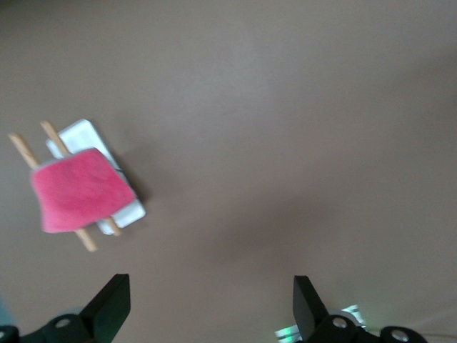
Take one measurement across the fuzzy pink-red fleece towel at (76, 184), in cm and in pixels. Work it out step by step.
Real size ≈ 12.1 cm
Edges: (66, 158), (92, 221)
Apparent size = √((92 − 66)² + (221 − 158)²) = 68 px
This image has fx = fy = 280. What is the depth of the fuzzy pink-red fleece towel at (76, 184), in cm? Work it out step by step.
Depth = focal length × real size / apparent size = 280 × 12.1 / 68 = 49.8 cm
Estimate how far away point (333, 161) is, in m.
0.595
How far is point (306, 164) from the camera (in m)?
0.597
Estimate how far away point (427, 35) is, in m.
0.549
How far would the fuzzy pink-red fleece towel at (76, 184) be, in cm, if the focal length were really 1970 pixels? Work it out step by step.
Depth = focal length × real size / apparent size = 1970 × 12.1 / 68 = 350.5 cm
